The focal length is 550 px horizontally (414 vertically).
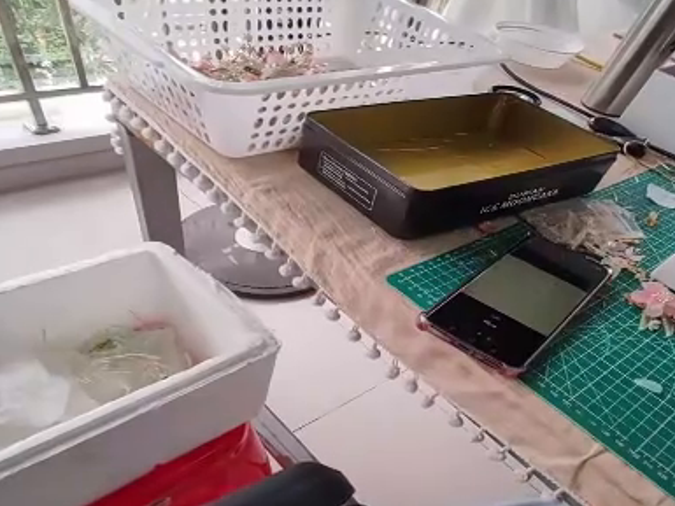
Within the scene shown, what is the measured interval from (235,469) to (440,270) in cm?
40.1

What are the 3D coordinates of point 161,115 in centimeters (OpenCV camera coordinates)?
(-15.5, -16.1, 52.9)

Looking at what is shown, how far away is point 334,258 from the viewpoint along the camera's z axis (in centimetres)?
40.5

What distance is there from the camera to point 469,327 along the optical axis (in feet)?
1.162

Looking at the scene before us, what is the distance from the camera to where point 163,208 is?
0.726m

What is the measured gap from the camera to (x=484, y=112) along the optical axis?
0.637 metres

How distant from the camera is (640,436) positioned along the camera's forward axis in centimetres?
30.1

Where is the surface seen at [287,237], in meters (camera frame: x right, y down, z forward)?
(-0.038, -0.015, 0.444)

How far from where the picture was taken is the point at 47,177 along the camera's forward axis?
1627 millimetres

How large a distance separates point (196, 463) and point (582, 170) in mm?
530

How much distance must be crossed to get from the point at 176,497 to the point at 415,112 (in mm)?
581

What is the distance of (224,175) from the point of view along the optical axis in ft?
1.574

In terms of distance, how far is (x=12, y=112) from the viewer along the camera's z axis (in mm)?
1473

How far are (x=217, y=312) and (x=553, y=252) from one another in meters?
0.292

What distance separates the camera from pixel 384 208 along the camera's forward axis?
40.8 centimetres

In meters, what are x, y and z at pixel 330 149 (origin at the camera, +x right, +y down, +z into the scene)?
(-0.004, -0.105, 0.445)
